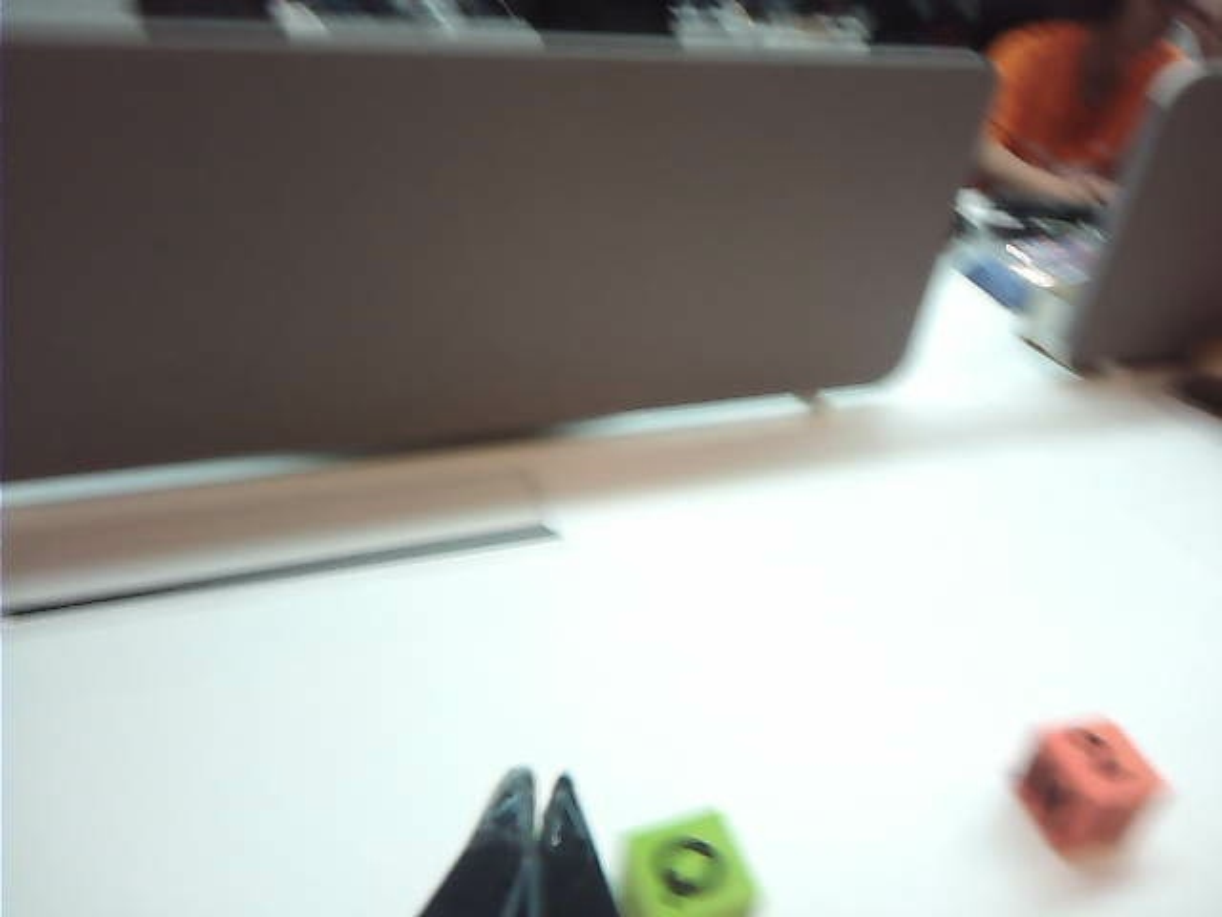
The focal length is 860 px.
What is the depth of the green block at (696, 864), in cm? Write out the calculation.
Real span ≈ 5.6 cm
Opposite edges: (627, 864), (745, 864)
Apparent span = 745 − 627 = 118 px
Distance from the camera = focal length × real span ÷ apparent span = 860 × 5.6 ÷ 118 = 40.8 cm
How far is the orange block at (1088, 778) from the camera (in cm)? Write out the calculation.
Real span ≈ 7.0 cm
Opposite edges: (1036, 821), (1133, 743)
Apparent span = √((1133 − 1036)² + (821 − 743)²) = 124 px
Distance from the camera = focal length × real span ÷ apparent span = 860 × 7.0 ÷ 124 = 48.5 cm
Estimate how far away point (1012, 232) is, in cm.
138.2
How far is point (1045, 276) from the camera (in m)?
1.19
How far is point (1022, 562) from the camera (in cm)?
72.0
